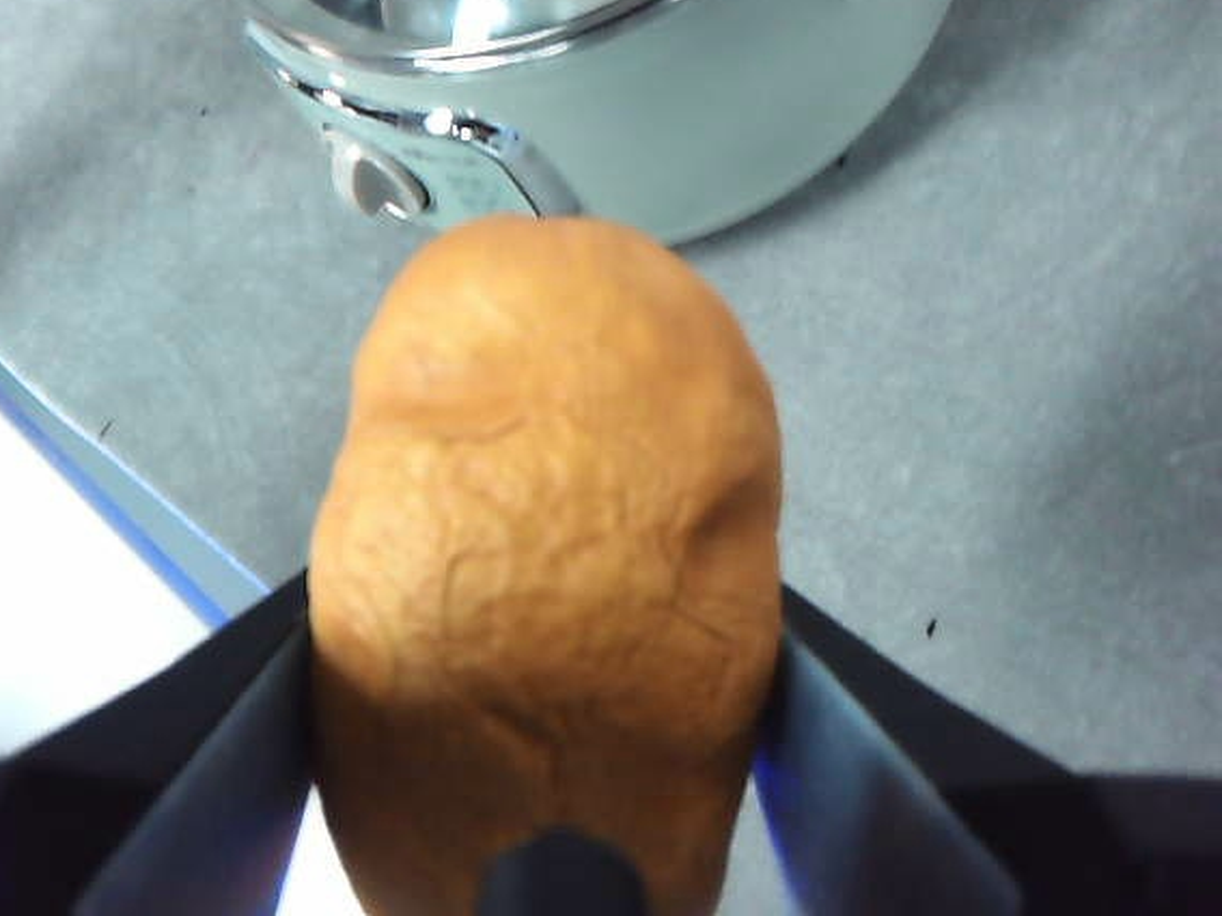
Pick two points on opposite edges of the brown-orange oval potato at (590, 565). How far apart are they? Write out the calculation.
Real span ≈ 4.8 cm
Edges: (313, 565), (776, 565)
Span in pixels = 776 - 313 = 463 px
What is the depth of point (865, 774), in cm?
9.2
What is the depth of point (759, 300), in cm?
35.5
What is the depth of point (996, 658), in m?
0.298
